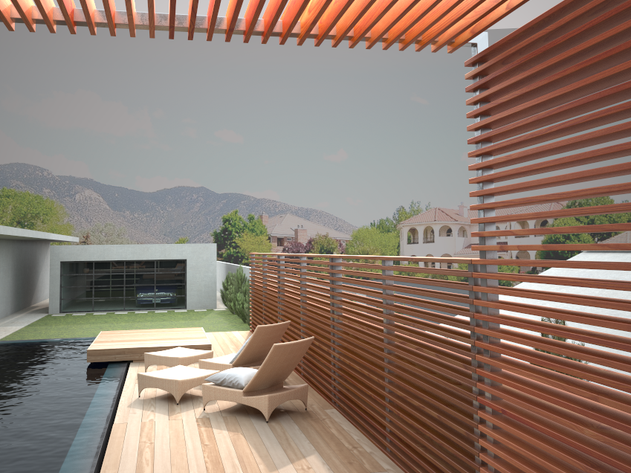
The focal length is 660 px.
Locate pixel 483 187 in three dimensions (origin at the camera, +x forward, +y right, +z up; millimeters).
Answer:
(4142, 1055, 308)

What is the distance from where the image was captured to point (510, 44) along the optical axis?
3.81 meters

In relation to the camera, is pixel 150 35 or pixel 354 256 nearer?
pixel 150 35

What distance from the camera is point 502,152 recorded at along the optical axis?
4064 millimetres

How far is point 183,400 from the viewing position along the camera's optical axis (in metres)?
8.13

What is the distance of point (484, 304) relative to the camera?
13.4 feet

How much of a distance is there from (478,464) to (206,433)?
324 centimetres

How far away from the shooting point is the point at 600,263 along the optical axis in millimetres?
3006

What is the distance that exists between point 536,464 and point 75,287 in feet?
85.1

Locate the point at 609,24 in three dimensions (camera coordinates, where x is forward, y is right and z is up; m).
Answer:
(2.97, 1.34, 0.97)

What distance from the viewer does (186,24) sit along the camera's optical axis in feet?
12.3

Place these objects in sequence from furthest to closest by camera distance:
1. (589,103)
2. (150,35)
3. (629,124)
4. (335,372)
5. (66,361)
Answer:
1. (66,361)
2. (335,372)
3. (150,35)
4. (589,103)
5. (629,124)

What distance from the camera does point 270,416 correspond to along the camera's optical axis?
7.34 meters

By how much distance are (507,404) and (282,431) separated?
3239 mm

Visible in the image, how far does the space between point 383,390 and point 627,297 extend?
857 centimetres

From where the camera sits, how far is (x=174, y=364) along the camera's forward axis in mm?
9584

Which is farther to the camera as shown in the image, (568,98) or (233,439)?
(233,439)

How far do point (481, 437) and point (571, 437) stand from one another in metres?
0.99

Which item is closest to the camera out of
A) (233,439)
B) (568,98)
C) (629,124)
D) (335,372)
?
(629,124)

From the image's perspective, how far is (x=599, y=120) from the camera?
3.04 m

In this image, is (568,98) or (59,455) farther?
(59,455)

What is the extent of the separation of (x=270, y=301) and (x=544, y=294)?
8.81 metres

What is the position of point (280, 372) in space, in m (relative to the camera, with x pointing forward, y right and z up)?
(7.46, -0.39, -1.51)
